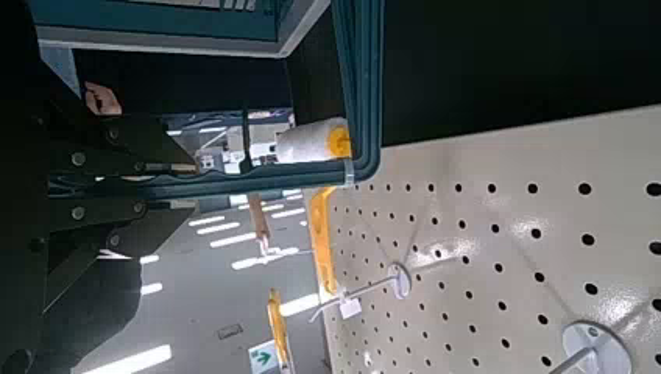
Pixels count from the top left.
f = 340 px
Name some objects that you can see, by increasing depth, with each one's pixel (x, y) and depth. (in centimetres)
- white perforated pegboard: [509, 239], 22.9 cm
- white paint roller: [329, 139], 27.1 cm
- metal pegboard hook: [399, 279], 33.9 cm
- yellow plastic handle: [278, 324], 44.6 cm
- ceiling light: [219, 243], 390.2 cm

